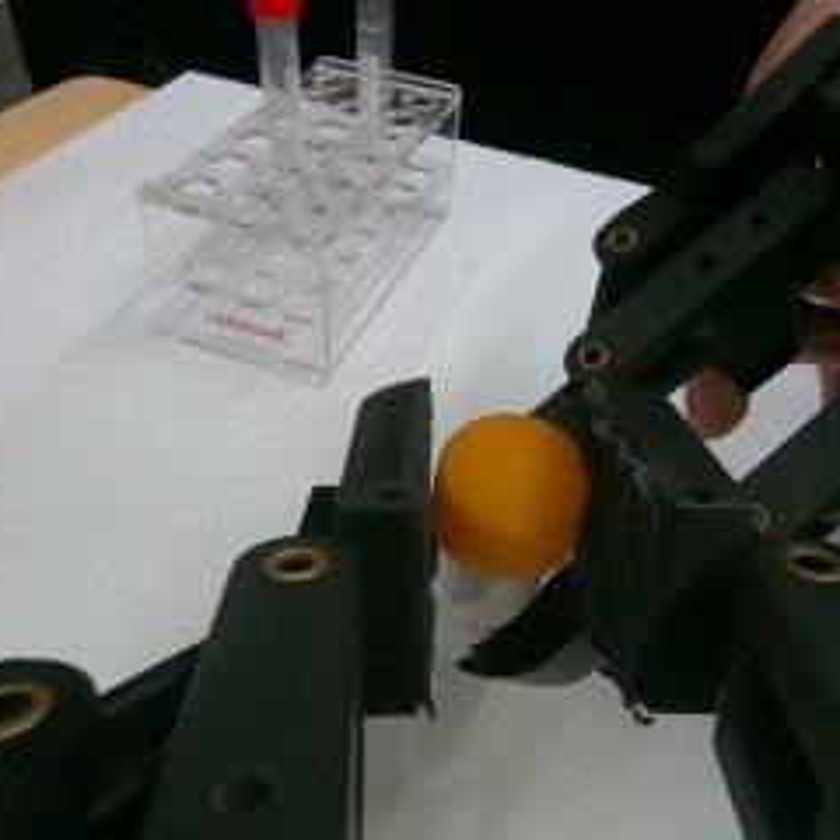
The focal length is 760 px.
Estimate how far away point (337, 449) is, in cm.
30.2
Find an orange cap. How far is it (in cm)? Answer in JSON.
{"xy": [509, 495], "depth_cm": 8.4}
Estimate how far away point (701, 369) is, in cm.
13.7
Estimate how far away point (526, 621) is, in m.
0.10
